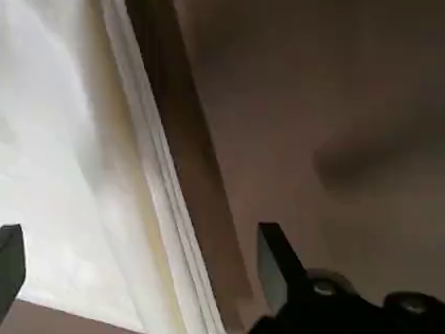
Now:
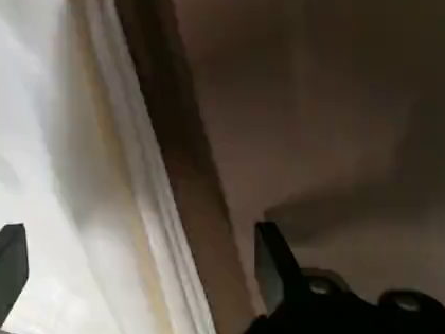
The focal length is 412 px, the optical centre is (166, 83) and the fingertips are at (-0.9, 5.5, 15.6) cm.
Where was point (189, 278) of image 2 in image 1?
[187, 237]
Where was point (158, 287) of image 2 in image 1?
[161, 246]
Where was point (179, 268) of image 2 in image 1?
[179, 230]
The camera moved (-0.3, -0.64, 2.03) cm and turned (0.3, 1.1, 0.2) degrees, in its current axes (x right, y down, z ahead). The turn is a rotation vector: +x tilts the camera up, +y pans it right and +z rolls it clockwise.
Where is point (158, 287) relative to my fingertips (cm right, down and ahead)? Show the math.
Match in image 1: (161, 246)
Lens distortion: small
Corrected for the turn = (161, 246) rotated by (-0.3, -1.1, -0.2) degrees = (154, 249)
Shift in y = 249 - 287 = -38 px
Pixels from centre = 249 - 83 = 166 px
Depth = (focal length * move down - pixels from centre * move ahead) / shift = (412 * (-0.64) - 166 * 2.03) / (-38) = (-263.68 - 336.98) / (-38) = -600.66 / (-38) = 15.8 cm
Right of the camera = (x - centre x) * depth / focal length = (158 - 166) * 15.8 / 412 = -0.3 cm
Down from the camera = (y - centre y) * depth / focal length = (287 - 83) * 15.8 / 412 = 7.8 cm
Offset = (right, down, depth) - fingertips = (-0.3, 7.8, 15.8) - (-0.9, 5.5, 15.6) = (0.6, 2.3, 0.2) cm
Would the fingertips close on that exact spot? no
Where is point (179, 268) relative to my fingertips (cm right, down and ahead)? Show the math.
Match in image 1: (179, 230)
Lens distortion: small
Corrected for the turn = (179, 230) rotated by (-0.3, -1.1, -0.2) degrees = (172, 232)
Shift in y = 232 - 268 = -36 px
Pixels from centre = 232 - 83 = 149 px
Depth = (focal length * move down - pixels from centre * move ahead) / shift = (412 * (-0.64) - 149 * 2.03) / (-36) = (-263.68 - 302.47) / (-36) = -566.15 / (-36) = 15.7 cm
Right of the camera = (x - centre x) * depth / focal length = (179 - 166) * 15.7 / 412 = 0.5 cm
Down from the camera = (y - centre y) * depth / focal length = (268 - 83) * 15.7 / 412 = 7.0 cm
Offset = (right, down, depth) - fingertips = (0.5, 7.0, 15.7) - (-0.9, 5.5, 15.6) = (1.4, 1.5, 0.1) cm
Would the fingertips close on that exact spot? maybe
